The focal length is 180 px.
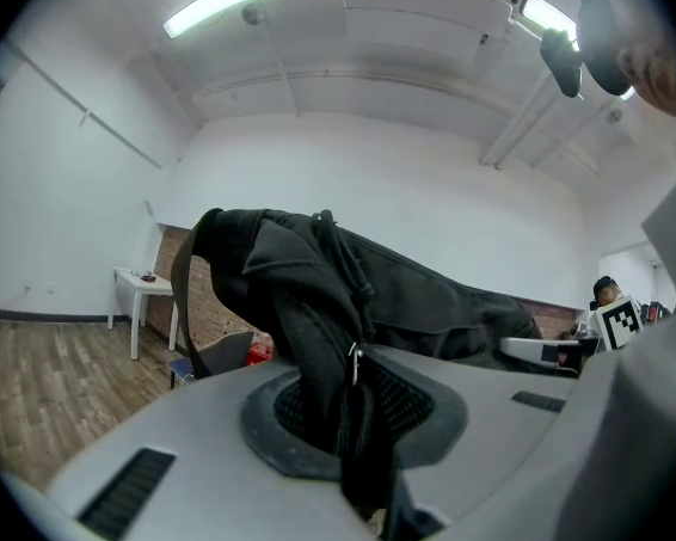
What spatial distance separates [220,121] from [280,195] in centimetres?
178.5

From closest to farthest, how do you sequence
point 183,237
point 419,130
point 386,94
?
point 386,94 → point 419,130 → point 183,237

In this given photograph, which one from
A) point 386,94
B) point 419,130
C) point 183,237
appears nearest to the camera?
point 386,94

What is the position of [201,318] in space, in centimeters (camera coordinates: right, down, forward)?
(-144.7, 52.3, 163.5)

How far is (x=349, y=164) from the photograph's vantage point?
4.878ft

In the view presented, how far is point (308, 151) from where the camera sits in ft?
5.08

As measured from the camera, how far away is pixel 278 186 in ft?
5.02

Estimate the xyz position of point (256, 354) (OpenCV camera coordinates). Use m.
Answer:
(-0.662, 0.684, 1.333)

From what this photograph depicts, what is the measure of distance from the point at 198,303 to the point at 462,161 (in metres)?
3.09

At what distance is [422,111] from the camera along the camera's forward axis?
129.3 centimetres

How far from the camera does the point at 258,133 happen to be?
165.2 centimetres

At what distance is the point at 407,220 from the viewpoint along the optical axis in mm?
1378

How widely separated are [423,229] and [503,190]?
1.06 meters

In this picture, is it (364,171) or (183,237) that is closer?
(364,171)

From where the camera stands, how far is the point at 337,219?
4.719 feet

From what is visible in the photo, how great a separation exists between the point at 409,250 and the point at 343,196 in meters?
0.71

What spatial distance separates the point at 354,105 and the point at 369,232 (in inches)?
55.15

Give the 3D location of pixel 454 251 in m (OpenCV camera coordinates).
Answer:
(0.951, -0.148, 1.308)

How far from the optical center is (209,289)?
64.93 inches

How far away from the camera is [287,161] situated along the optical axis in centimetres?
155.8

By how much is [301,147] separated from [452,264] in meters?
1.78

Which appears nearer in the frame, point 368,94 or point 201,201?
point 368,94
